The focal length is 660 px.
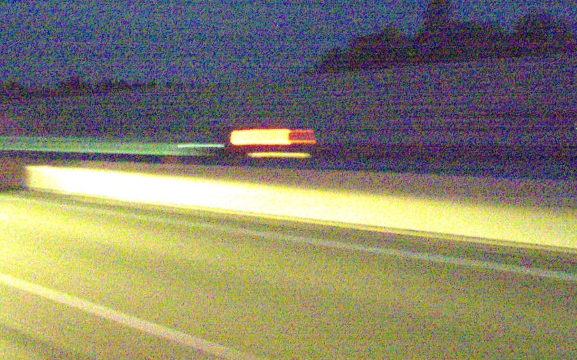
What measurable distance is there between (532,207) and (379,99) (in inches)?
1023

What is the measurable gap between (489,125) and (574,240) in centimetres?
2271

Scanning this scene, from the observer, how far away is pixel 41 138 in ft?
203

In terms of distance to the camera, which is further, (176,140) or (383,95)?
(176,140)

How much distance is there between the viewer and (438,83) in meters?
31.0

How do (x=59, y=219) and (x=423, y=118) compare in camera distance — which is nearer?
(x=59, y=219)

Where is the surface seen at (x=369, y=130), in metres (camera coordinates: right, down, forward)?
(4.23, -2.53, 34.28)

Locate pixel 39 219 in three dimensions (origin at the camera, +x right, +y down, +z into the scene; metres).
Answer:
(-4.46, 0.66, 12.27)

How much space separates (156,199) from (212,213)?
6.26 feet

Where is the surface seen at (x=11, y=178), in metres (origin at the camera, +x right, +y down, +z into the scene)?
(-7.61, -0.07, 18.81)

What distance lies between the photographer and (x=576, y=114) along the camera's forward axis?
26.4m

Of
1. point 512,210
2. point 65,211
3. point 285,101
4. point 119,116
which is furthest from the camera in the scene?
point 119,116

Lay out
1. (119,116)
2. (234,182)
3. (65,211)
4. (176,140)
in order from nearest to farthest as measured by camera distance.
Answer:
(234,182) → (65,211) → (176,140) → (119,116)

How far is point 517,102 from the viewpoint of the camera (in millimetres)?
28212

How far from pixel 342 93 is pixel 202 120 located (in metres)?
12.5

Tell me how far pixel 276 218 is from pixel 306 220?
0.62m

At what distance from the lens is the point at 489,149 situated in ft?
91.5

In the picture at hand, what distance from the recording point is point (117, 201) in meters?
14.7

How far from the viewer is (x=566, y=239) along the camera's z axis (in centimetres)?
759

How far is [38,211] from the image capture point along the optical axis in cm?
1352

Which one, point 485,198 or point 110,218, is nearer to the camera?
point 485,198

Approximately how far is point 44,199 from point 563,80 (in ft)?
67.6

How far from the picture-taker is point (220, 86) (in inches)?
1682
